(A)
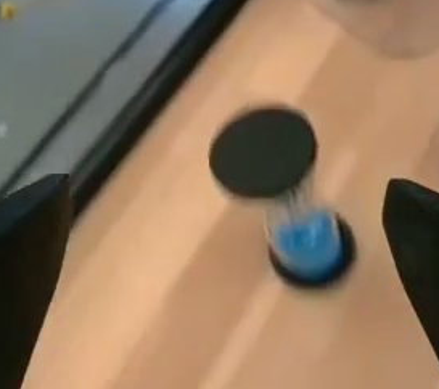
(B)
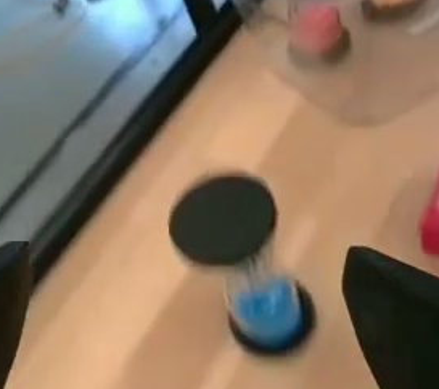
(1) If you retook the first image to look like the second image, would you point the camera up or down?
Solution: Up.
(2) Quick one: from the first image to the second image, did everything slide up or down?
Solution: Down.
